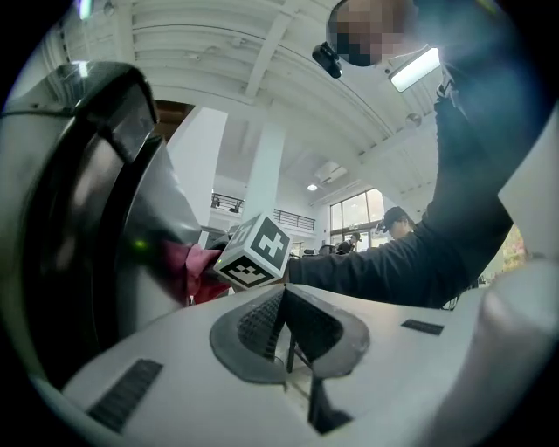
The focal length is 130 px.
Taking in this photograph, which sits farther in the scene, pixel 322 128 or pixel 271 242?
pixel 322 128

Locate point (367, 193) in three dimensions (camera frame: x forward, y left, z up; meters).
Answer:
(5.485, -3.998, 1.256)

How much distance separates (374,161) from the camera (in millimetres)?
1715

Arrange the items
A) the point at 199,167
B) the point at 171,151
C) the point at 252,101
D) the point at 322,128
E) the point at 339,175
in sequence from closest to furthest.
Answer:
the point at 171,151 < the point at 252,101 < the point at 322,128 < the point at 199,167 < the point at 339,175

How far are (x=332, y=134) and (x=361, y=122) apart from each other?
0.430m

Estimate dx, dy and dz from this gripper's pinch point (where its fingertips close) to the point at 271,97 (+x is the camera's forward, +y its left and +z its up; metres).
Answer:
(1.163, 0.134, 1.565)

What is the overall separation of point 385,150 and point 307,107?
1238 mm

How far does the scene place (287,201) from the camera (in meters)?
7.484

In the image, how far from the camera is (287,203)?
749.7cm

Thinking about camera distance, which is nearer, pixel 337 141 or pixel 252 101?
pixel 252 101

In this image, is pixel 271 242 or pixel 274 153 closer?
pixel 271 242

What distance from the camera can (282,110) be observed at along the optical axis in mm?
1304

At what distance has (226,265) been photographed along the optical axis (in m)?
0.135

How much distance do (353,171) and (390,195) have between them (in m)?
1.324

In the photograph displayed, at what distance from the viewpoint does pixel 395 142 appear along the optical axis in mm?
1325

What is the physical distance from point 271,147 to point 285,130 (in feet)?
1.134

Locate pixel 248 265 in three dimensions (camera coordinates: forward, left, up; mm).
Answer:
(131, 34, -47)

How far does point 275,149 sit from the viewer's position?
111.9 centimetres

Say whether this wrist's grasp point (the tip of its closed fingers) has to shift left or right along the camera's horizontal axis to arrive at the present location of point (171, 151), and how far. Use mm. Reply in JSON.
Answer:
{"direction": "left", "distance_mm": 1010}

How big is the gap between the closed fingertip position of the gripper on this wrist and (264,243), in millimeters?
49

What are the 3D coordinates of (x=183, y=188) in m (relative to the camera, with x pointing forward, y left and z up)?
(1.485, 1.282, 0.423)

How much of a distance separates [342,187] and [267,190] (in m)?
5.908

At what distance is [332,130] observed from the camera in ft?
5.265

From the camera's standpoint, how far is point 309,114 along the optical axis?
4.718 feet

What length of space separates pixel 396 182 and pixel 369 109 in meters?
1.907

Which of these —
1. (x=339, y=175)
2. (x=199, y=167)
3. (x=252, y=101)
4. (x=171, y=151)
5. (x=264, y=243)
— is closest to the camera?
(x=264, y=243)
